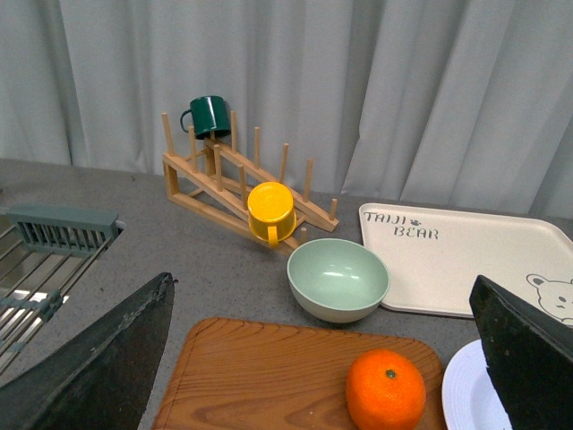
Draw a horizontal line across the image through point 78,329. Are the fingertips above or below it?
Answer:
Above.
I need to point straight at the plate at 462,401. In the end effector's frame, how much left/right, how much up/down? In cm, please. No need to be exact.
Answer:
17 cm right, 28 cm down.
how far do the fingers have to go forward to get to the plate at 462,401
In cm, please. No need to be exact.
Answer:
Approximately 14 cm.
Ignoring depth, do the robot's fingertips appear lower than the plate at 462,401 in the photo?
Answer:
No.
